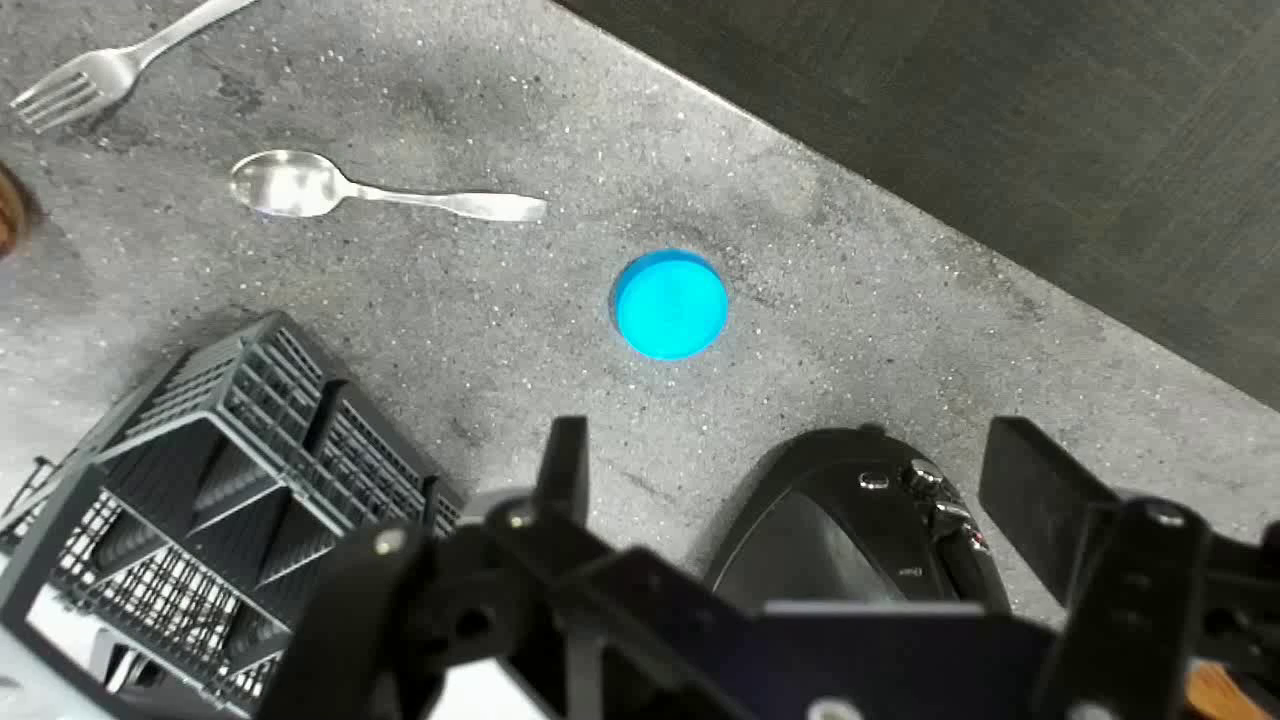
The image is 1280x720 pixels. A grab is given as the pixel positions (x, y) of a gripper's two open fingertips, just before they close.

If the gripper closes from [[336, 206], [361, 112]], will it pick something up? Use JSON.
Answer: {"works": false, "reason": "misses"}

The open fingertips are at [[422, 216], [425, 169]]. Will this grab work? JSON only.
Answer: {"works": true}

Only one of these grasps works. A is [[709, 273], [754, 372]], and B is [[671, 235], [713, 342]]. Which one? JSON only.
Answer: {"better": "B", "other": "finger_hits_object"}

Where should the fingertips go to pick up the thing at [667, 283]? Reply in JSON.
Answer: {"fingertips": [[604, 324], [734, 278]]}

